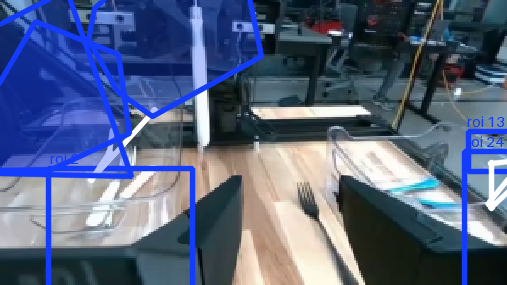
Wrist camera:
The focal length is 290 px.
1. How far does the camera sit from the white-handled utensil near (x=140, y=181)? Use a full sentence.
In camera coordinates, the white-handled utensil near (x=140, y=181) has a depth of 0.452 meters.
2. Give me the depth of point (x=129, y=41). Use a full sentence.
Point (x=129, y=41) sits 0.244 meters from the camera.
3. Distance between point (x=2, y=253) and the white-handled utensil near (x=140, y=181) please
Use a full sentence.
The vector from point (x=2, y=253) to the white-handled utensil near (x=140, y=181) has a length of 0.443 meters.
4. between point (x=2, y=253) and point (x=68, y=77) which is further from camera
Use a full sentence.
Of point (x=2, y=253) and point (x=68, y=77), the one with the larger depth is point (x=68, y=77).
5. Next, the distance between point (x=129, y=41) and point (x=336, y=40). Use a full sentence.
Taking depth into account, point (x=129, y=41) and point (x=336, y=40) are 2.208 meters apart.
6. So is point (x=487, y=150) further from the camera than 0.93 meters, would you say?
no
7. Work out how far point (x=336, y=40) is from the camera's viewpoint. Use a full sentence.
Point (x=336, y=40) has a depth from the camera of 2.193 meters.
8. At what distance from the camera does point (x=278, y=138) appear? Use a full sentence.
The estimated depth of point (x=278, y=138) from the camera is 0.592 meters.
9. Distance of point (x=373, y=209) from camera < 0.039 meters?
no
